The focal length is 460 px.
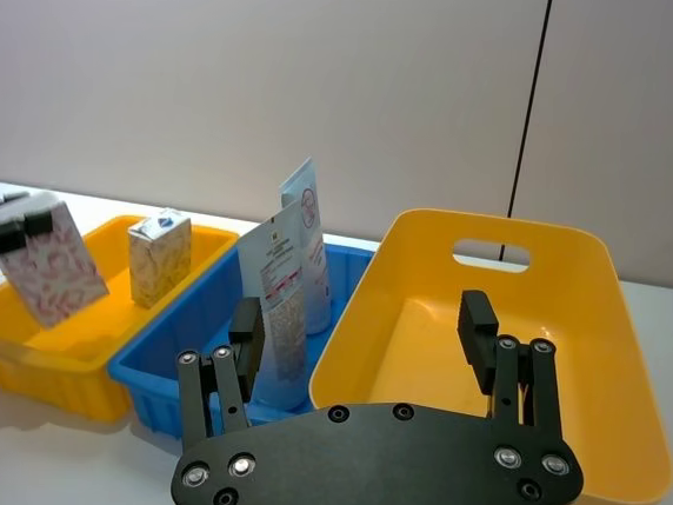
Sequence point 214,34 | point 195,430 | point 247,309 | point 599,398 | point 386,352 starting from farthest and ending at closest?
point 214,34 → point 386,352 → point 599,398 → point 247,309 → point 195,430

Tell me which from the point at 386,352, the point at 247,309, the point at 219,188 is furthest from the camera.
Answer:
the point at 219,188

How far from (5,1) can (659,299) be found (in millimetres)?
985

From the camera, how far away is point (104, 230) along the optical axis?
1.856 ft

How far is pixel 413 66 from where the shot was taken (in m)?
0.55

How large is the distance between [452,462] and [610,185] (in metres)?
0.55

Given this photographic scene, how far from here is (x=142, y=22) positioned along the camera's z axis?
0.63 meters

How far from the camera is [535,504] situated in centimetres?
9.6

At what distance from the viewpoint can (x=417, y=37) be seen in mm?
531

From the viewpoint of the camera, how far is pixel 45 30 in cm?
68.1

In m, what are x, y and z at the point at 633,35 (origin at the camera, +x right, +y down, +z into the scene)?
(0.306, -0.223, 0.467)

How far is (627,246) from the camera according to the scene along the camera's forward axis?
57.7cm

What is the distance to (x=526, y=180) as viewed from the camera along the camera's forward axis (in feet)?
1.89

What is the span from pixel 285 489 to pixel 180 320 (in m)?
0.35

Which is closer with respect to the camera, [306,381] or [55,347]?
[306,381]

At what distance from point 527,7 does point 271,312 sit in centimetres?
41.7

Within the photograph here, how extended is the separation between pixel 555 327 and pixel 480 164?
0.22 metres

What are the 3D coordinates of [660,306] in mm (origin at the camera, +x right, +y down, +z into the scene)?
(391, 65, 546)

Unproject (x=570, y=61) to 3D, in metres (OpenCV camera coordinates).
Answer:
(0.254, -0.208, 0.495)

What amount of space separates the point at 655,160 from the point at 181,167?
25.47 inches

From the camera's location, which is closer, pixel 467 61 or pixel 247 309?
pixel 247 309

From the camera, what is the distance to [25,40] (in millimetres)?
701

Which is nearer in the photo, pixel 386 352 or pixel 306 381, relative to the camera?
pixel 306 381
